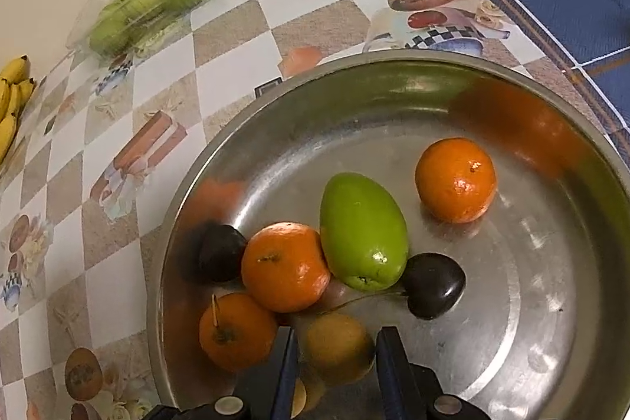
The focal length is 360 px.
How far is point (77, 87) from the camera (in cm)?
31.5
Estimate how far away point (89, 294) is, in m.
0.222
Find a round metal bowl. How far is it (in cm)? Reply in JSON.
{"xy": [553, 328], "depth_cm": 13.8}
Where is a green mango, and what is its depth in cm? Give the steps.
Position in the image: (363, 229)
Endpoints: (364, 176), (364, 291)
Size in the image = 291 - 176 = 115 px
True size: about 4.8 cm
Distance from the camera = focal length * true size / size in the image = 360 * 4.8 / 115 = 15.0 cm
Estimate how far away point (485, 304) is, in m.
0.151
